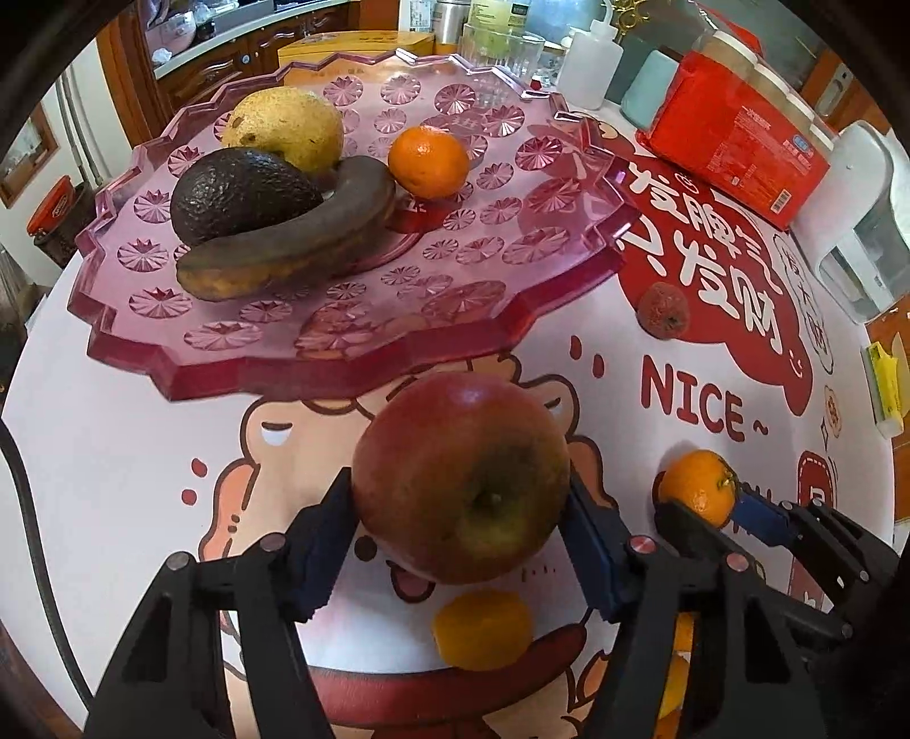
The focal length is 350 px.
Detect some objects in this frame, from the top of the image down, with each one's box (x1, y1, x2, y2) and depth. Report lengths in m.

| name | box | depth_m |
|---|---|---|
| yellow pear | [222, 86, 344, 175] | 0.128 |
| small orange tangerine | [387, 126, 470, 200] | 0.154 |
| dark avocado | [171, 147, 322, 246] | 0.110 |
| brown banana | [177, 156, 396, 301] | 0.129 |
| small orange tangerine | [432, 589, 533, 671] | 0.093 |

